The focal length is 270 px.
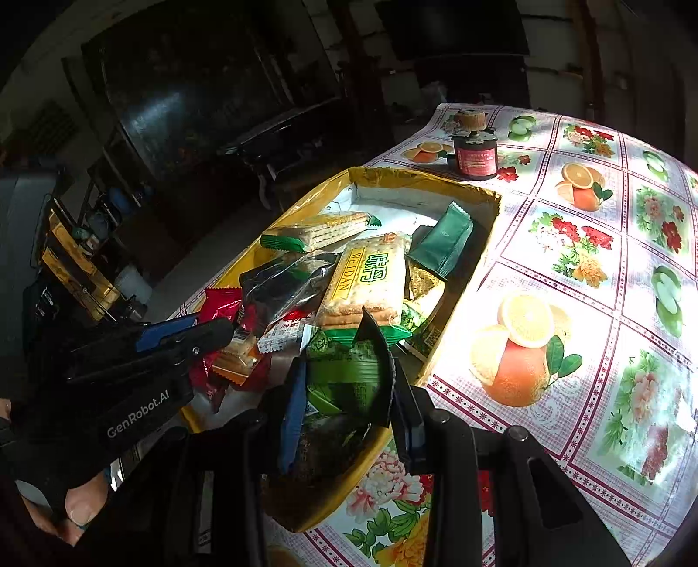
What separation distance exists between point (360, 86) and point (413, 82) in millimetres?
569

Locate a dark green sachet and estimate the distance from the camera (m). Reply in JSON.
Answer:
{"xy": [443, 244], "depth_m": 0.184}

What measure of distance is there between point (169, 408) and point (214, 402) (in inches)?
4.73

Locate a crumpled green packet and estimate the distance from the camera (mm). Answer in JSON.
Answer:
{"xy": [344, 375], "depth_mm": 102}

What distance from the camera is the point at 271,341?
16.3 centimetres

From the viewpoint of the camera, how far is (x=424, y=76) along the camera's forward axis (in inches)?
69.41

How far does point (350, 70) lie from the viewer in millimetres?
2049

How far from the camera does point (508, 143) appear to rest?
1.025 ft

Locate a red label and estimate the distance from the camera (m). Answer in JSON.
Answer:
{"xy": [476, 153], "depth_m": 0.264}

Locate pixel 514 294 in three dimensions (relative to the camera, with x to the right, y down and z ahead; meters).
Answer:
(0.128, 0.000, 0.177)

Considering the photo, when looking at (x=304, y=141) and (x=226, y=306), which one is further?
(x=304, y=141)

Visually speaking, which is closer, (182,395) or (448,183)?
(182,395)

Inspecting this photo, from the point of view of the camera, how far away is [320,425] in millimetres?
121

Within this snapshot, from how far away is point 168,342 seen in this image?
11.2 cm

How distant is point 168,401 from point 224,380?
119 mm

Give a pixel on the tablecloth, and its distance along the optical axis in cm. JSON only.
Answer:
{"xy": [566, 305], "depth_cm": 15.1}

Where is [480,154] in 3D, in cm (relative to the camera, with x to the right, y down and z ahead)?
(16.2, -17.0, 26.3)

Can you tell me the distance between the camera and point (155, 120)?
175.0 centimetres

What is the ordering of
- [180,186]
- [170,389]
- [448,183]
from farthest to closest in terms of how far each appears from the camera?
[180,186]
[448,183]
[170,389]

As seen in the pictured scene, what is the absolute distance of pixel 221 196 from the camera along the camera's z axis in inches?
98.55

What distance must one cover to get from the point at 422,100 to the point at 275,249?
7.819 feet
